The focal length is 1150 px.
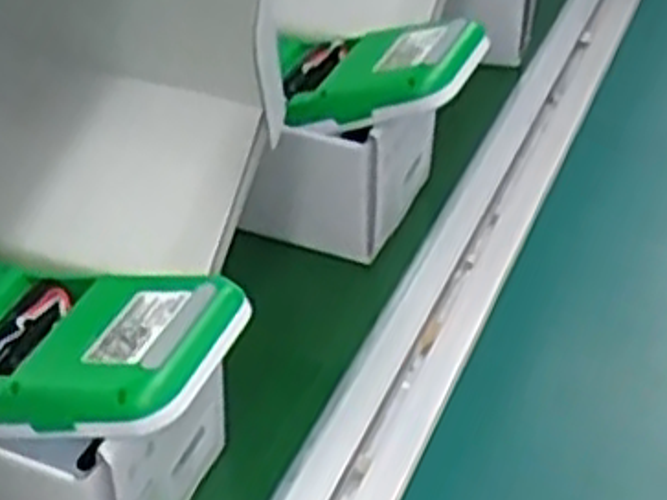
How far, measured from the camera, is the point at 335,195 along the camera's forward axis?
56.2 centimetres

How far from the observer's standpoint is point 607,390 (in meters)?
0.510

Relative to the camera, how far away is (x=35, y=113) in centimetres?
48.5

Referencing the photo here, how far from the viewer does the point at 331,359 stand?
2.292 ft

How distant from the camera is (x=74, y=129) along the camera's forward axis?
481 mm

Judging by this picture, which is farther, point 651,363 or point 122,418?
point 651,363

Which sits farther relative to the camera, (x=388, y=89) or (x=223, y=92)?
(x=388, y=89)

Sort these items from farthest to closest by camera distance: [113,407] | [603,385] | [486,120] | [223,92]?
[486,120] → [603,385] → [223,92] → [113,407]

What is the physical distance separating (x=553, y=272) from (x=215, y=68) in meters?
0.200

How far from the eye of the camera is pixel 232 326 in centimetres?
40.4

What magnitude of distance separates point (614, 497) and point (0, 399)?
242mm

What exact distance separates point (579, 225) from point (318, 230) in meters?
0.129

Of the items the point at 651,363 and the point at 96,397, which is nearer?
the point at 96,397

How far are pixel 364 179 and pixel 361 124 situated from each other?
0.098 ft

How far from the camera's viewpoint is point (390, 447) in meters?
0.488

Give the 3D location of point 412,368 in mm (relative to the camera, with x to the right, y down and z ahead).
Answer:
(36, 55, 540)

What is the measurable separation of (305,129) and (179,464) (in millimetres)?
179

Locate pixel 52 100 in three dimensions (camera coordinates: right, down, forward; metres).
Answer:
(-0.120, -0.064, 0.483)

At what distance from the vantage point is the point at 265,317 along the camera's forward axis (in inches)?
27.35

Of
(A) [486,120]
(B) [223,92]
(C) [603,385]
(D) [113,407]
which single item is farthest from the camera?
(A) [486,120]

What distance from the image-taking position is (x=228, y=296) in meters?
0.402

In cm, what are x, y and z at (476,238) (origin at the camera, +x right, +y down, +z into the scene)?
(7.5, -0.6, 61.3)

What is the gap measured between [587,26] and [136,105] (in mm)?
441
